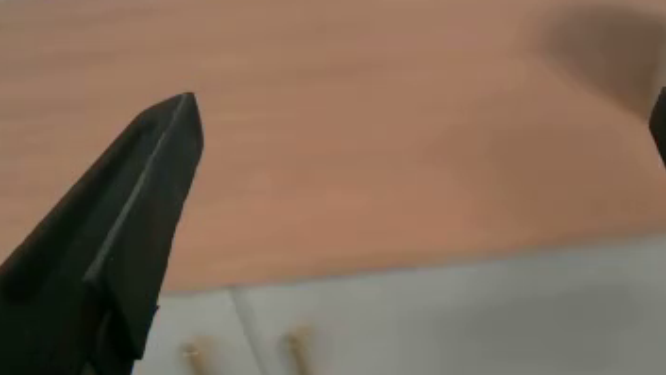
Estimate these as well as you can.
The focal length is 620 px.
**Question:** Compute the depth of the point at (172, 326) in camera coordinates. Reply in plain English.
**Answer:** The point at (172, 326) sits about 49 centimeters away.

**Question:** How much distance separates the camera from the point at (459, 257)? Reply in plain English.
**Answer:** Maybe 44 centimeters.

**Question:** For the point at (470, 16) and the point at (244, 4), which is farther from the camera? Reply in plain English.
**Answer:** The point at (244, 4) is more distant.

**Question:** Any idea how far the point at (244, 4) is from the point at (172, 326)? Reply in plain English.
**Answer:** The distance is about 48 centimeters.

